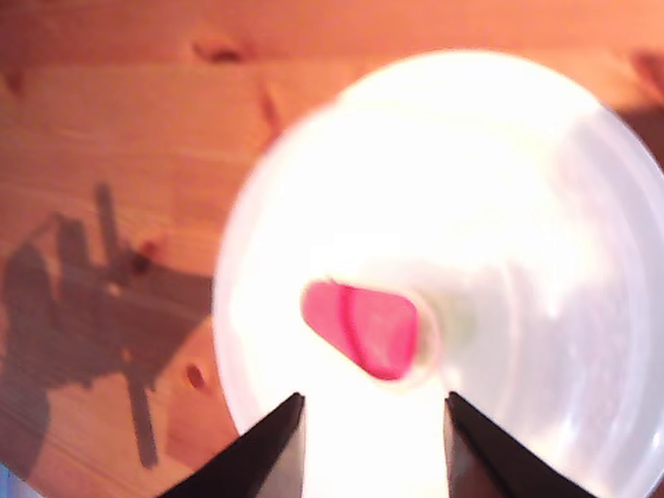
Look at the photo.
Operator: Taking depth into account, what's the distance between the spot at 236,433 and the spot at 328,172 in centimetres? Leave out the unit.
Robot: 15.6
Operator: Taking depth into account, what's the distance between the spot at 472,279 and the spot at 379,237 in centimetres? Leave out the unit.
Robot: 4.9
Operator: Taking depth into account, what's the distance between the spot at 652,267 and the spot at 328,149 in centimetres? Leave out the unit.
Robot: 14.5
